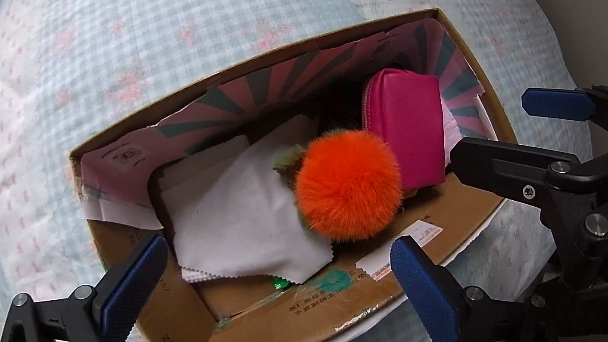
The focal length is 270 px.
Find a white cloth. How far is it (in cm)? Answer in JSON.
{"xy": [233, 215], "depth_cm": 20.0}
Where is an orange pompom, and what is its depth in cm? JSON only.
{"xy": [348, 186], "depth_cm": 16.0}
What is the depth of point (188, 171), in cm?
22.1
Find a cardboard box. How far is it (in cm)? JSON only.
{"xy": [226, 328], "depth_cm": 18.8}
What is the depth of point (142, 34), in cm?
25.4
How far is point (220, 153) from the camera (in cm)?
21.2
